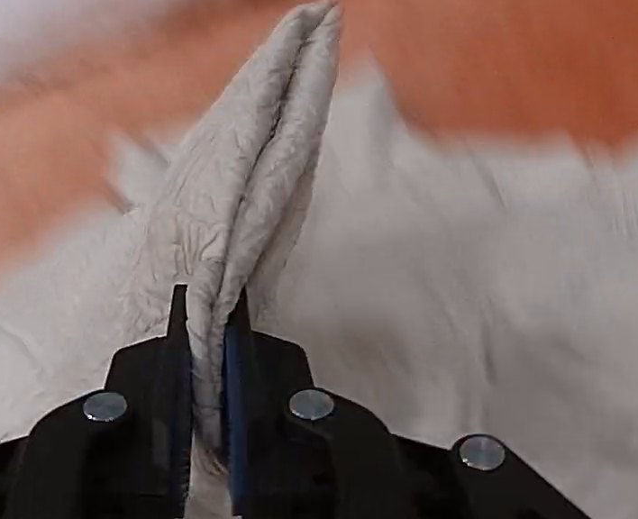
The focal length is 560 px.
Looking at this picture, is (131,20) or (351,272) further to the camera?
(131,20)

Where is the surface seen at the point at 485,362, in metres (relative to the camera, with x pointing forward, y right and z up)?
(0.243, 0.076, -0.048)

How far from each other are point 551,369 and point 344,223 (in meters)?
0.15

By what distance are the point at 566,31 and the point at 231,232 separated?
0.37 m

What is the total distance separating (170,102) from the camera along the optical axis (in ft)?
1.81

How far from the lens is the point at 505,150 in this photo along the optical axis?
0.31 m

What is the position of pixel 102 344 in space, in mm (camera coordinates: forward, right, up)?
(327, -132, -57)

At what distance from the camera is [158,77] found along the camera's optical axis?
1.984 ft

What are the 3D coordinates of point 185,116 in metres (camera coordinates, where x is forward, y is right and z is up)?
(0.521, -0.131, 0.140)

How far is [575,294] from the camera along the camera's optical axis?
0.24 m

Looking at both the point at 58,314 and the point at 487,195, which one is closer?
the point at 487,195

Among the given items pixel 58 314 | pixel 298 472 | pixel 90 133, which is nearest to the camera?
pixel 298 472

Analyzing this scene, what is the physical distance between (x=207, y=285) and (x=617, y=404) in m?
0.18

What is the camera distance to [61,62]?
0.74m

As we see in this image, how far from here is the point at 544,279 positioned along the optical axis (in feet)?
0.84

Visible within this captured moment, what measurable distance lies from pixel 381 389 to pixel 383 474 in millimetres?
182

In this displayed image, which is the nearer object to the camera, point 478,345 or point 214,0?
point 478,345

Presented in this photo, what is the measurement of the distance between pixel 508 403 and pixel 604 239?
0.315 ft

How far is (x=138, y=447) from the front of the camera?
80 mm

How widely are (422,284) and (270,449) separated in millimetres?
207

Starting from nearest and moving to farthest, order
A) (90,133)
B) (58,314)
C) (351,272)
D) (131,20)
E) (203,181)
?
(203,181)
(351,272)
(58,314)
(90,133)
(131,20)

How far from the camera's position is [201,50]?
606mm

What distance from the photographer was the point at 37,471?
0.07 metres
